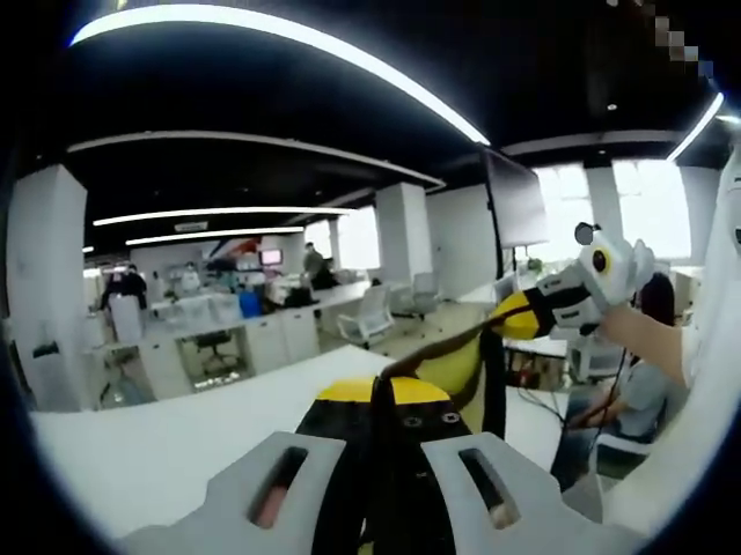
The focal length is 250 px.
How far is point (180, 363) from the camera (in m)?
1.663
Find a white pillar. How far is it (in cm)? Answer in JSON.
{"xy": [400, 202], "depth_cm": 450.6}
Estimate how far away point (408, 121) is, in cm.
272.1
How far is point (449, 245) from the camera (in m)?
5.214
